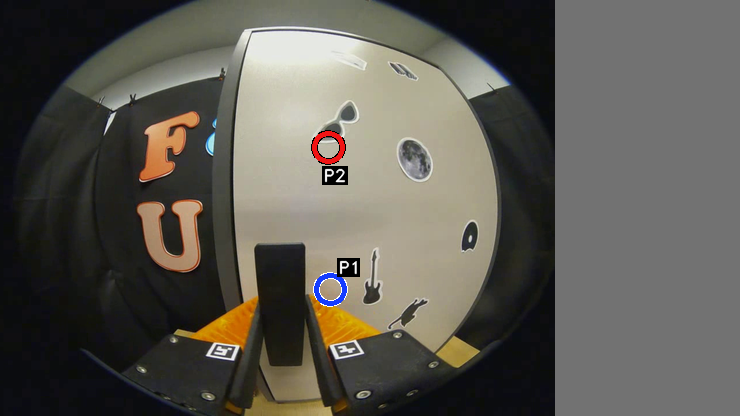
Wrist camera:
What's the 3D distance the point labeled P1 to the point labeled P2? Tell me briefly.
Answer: Close to 15.0 cm.
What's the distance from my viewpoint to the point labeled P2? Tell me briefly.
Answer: Roughly 15.1 cm.
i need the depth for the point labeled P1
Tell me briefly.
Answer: The depth is 15.6 cm.
